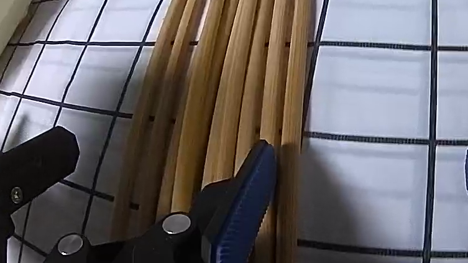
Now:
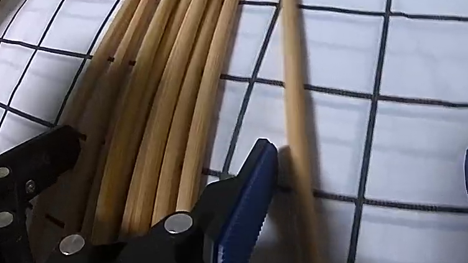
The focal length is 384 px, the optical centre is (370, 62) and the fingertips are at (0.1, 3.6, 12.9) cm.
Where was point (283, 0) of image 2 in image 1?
out of view
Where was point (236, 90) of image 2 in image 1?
[303, 54]
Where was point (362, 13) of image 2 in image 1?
out of view
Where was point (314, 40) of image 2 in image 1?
[370, 2]
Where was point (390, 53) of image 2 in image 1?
[441, 8]
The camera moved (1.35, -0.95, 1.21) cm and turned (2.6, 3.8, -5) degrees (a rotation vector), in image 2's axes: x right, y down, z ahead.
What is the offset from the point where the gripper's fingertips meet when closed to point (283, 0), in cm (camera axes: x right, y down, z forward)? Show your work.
In image 1: out of view, so can't triangulate
Estimated depth ≈ 16.4 cm
Right of the camera = (x - centre x) · depth / focal length = (283 - 370) · 16.4 / 384 = -3.7 cm
Down from the camera = (y - centre y) · depth / focal length = (0 - 62) · 16.4 / 384 = -2.6 cm
Offset = (right, down, depth) - fingertips = (-3.7, -2.6, 16.4) - (0.1, 3.6, 12.9) = (-3.8, -6.2, 3.5) cm
Between the fingers? no
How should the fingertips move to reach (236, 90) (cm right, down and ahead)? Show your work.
In image 1: (303, 54)
Lens distortion: too large to triangulate
Estimated depth ≈ 14.1 cm
Right of the camera ≈ -5.2 cm
Down from the camera ≈ 1.1 cm
Offset = (right, down, depth) - fingertips = (-5.2, 1.1, 14.1) - (0.1, 3.6, 12.9) = (-5.3, -2.5, 1.2) cm
Between the fingers? no
